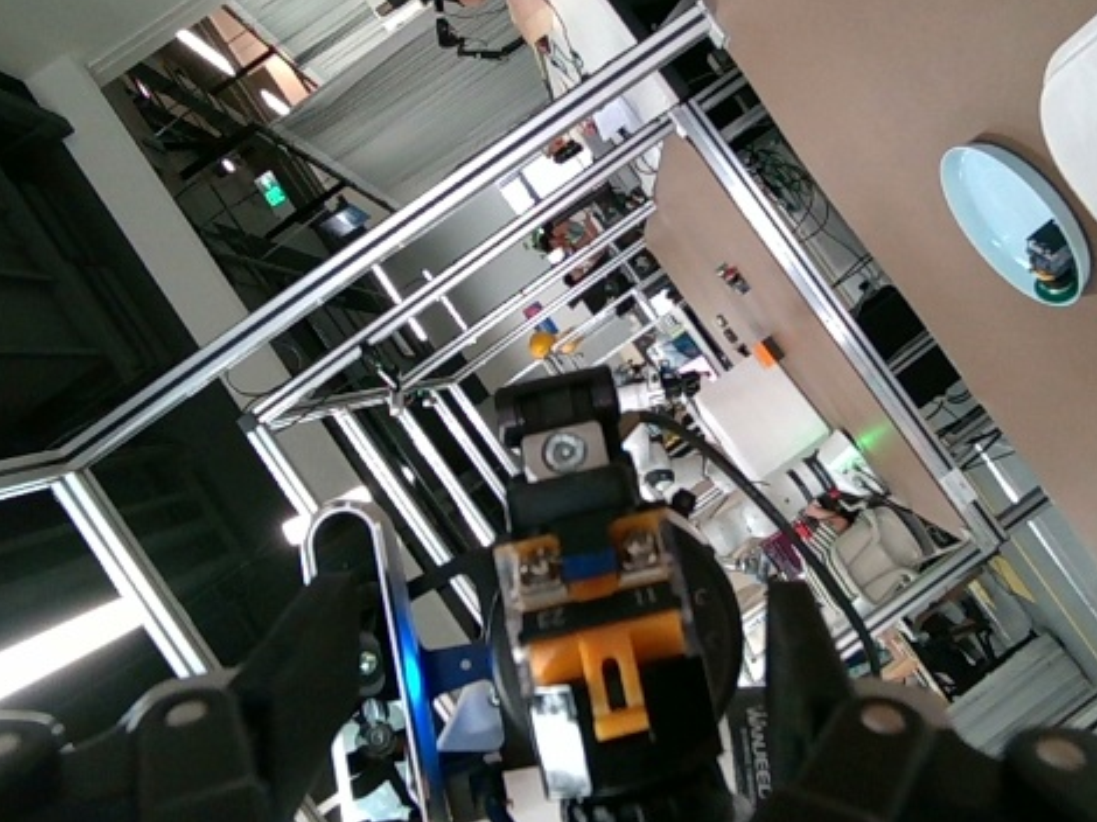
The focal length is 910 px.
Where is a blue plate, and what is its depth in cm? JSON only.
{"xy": [1002, 201], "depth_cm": 85.0}
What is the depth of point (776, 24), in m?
1.11
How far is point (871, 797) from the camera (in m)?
0.10
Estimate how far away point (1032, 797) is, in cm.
9.7
